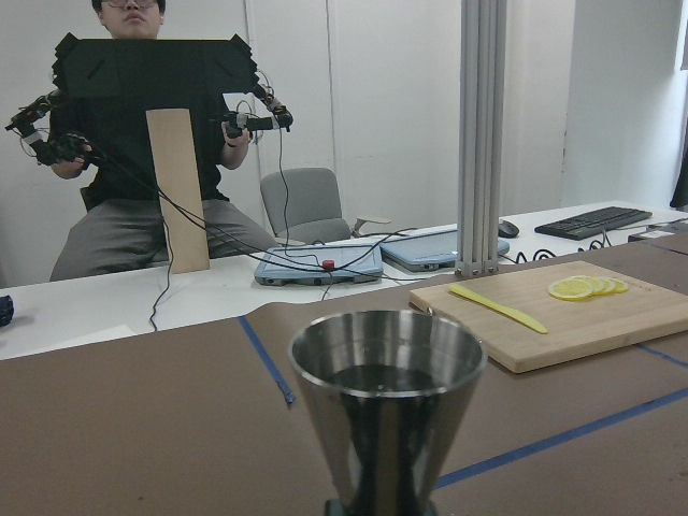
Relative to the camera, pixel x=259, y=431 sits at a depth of 45.7 cm.
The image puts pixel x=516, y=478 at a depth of 38.6 cm.
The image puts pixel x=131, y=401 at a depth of 51.3 cm.
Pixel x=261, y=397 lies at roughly 51.4 cm from the camera.
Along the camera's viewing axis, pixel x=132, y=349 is 63.1 cm out.
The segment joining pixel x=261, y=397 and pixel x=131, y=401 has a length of 13.4 cm.
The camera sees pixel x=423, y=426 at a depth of 16.8 cm.
